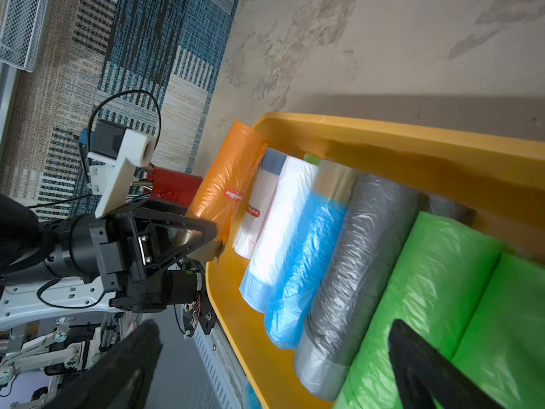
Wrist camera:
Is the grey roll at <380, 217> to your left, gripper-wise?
No
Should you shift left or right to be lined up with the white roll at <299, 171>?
To reach the white roll at <299, 171>, the hand has to go right.
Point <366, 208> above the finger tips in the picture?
Yes.
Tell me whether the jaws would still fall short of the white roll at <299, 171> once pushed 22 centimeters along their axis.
No
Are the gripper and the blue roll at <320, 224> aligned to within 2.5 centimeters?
No
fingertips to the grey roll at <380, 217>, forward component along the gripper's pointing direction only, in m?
Along the gripper's pointing direction, the grey roll at <380, 217> lies ahead of the fingertips by 0.069 meters.
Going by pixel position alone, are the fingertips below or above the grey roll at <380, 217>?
In the camera image, the fingertips are below the grey roll at <380, 217>.
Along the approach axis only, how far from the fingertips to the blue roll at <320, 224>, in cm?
The forward offset of the blue roll at <320, 224> from the gripper's fingertips along the tool axis is 10.0 centimeters.
